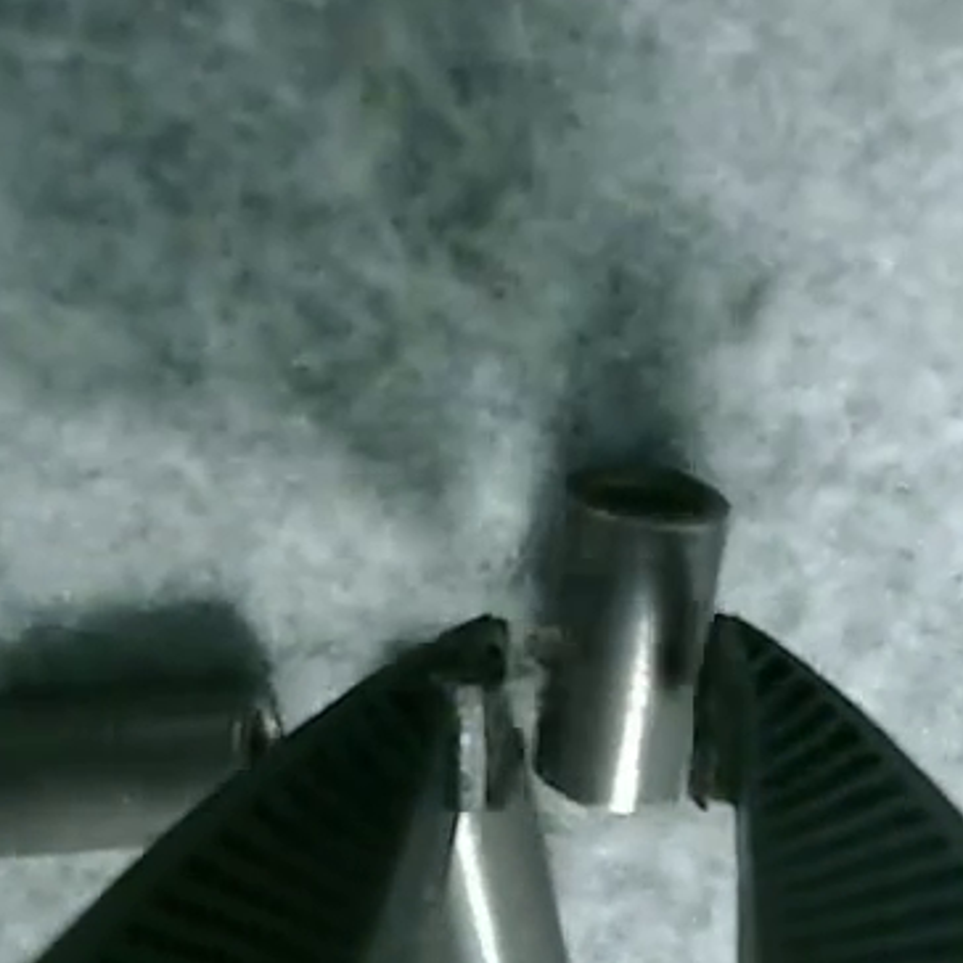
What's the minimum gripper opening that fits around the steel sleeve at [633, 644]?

0.017 m

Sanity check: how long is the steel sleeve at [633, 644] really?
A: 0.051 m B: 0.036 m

B

